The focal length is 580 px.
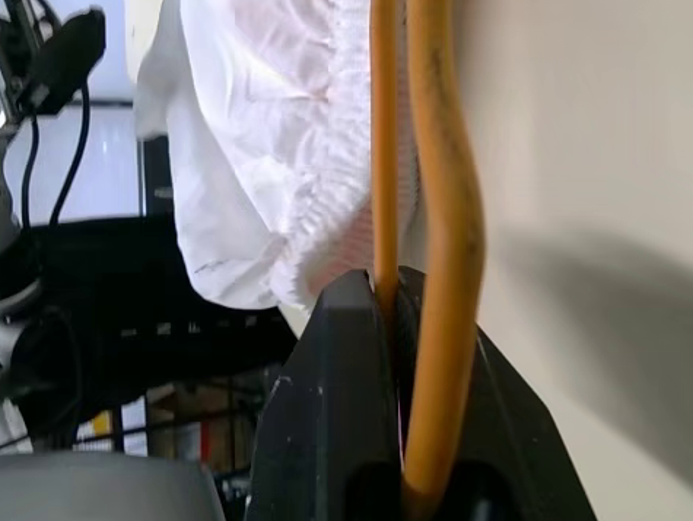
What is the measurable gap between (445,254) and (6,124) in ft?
1.06

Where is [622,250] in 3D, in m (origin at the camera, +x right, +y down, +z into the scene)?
(0.051, -0.002, 0.108)

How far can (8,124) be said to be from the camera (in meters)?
0.30

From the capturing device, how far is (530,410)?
0.07 m

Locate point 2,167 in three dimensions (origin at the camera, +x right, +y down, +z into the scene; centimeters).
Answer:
(-23.8, -6.5, 38.0)

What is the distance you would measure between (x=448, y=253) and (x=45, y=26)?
0.39m

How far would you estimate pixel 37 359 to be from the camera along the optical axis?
0.42 metres

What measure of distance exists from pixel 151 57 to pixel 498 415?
1.118ft

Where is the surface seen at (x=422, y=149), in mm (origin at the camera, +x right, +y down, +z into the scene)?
(7, -11, 56)

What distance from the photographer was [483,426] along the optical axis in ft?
0.20

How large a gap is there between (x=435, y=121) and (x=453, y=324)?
0.02m

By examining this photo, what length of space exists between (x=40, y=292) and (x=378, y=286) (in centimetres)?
41.2

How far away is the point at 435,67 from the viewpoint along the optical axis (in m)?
0.06

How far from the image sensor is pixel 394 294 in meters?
0.08

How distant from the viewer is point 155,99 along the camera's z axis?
0.36 metres

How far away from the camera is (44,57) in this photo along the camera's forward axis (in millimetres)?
279

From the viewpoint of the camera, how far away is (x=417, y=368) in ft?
0.20
